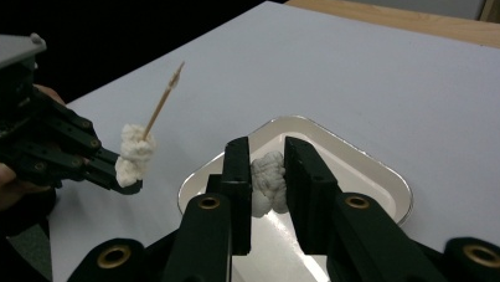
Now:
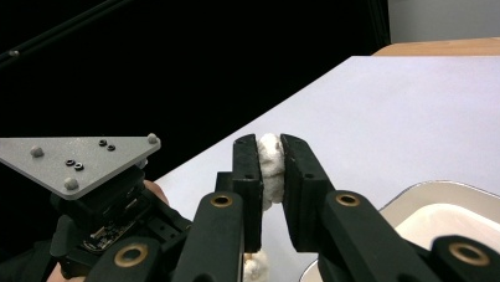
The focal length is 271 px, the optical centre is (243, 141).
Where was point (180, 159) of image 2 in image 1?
[93, 89]
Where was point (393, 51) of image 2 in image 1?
[302, 3]
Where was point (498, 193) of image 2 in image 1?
[328, 124]
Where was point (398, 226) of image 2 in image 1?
[263, 145]
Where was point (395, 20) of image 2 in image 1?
out of view
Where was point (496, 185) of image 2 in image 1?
[330, 119]
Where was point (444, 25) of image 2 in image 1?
out of view
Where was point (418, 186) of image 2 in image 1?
[280, 117]
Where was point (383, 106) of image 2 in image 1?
[280, 53]
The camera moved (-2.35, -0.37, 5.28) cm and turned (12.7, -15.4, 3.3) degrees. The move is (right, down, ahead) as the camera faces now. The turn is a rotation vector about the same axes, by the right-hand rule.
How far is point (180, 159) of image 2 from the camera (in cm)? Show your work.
Match in image 1: (93, 89)
Lens distortion: small
Without the rotation = (93, 89) rotated by (-12.7, 15.4, -3.3) degrees = (178, 158)
Shift in x = 178 - 180 = -2 px, too small to triangulate
Depth by eye ~ 108.4 cm
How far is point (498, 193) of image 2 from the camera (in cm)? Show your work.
Match in image 1: (328, 124)
Lens distortion: small
Without the rotation = (328, 124) rotated by (-12.7, 15.4, -3.3) degrees = (420, 179)
Shift in x = 420 - 498 = -78 px
Pixels from centre = 420 - 243 = 177 px
Depth = (focal length * move right - pixels from centre * move ahead) / shift = (271 * (-2.35) - 177 * 5.28) / (-78) = (-636.85 - 934.56) / (-78) = -1571.41 / (-78) = 20.1 cm
